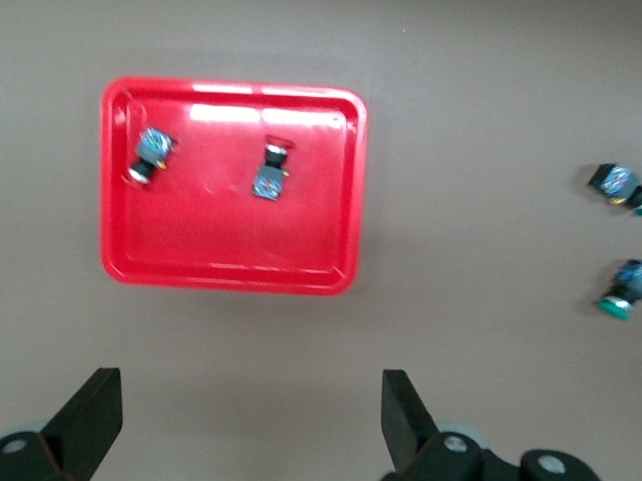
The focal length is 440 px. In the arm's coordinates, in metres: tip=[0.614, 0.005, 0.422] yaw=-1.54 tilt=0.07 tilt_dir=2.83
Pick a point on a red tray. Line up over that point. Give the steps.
Red tray: pixel (192, 229)
Where the gripper would land: (281, 208)
Offset right in the picture ≈ -0.120 m
Offset up in the picture ≈ -0.027 m
Picture right, in the arm's axes = (cos(yaw), sin(yaw)) = (cos(-1.54), sin(-1.54)) = (0.031, -1.000)
Picture up, in the arm's axes = (-sin(yaw), cos(yaw)) = (1.000, 0.031)
Move = offset right · picture right + offset up · picture up = -0.120 · (0.031, -1.000) + (-0.027) · (1.000, 0.031) = (-0.031, 0.119) m
Goal = tip + move = (0.614, 0.005) + (-0.031, 0.119) = (0.583, 0.124) m
Length of the move = √((-0.031)² + 0.119²) = 0.123 m
Lined up already (within 0.02 m)? 0.123 ≥ 0.02, so no
